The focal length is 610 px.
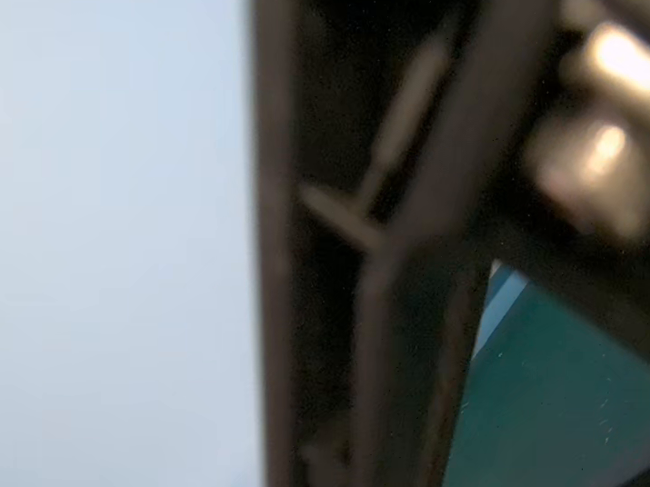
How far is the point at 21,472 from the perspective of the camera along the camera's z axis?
438 mm

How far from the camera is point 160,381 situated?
0.481m

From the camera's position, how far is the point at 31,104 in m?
0.465

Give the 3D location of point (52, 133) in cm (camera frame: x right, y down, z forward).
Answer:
(-16.7, -5.9, 46.8)

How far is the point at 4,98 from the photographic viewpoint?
459 mm

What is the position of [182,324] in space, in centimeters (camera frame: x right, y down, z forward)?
(-10.3, 6.1, 49.2)

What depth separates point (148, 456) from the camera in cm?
47.2

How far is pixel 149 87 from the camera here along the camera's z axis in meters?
0.498

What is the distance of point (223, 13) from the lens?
525mm

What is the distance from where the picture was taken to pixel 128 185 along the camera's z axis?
484 mm

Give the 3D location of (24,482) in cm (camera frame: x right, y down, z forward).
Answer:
(-19.5, 15.1, 43.7)

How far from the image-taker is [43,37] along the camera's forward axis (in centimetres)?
47.2
